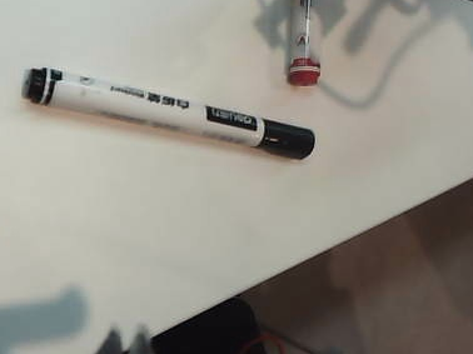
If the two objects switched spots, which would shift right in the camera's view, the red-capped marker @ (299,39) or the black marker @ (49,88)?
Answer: The black marker
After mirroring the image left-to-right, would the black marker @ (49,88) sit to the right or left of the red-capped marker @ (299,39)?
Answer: Right
